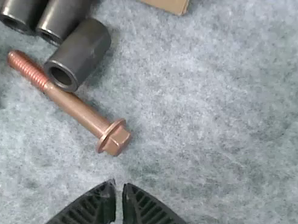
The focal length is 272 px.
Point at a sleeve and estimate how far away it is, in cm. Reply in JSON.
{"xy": [77, 54], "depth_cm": 12.4}
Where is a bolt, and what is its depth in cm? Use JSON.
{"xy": [72, 109], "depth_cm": 13.2}
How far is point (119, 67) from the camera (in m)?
0.144
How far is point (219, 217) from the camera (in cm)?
13.6
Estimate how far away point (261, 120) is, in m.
0.143
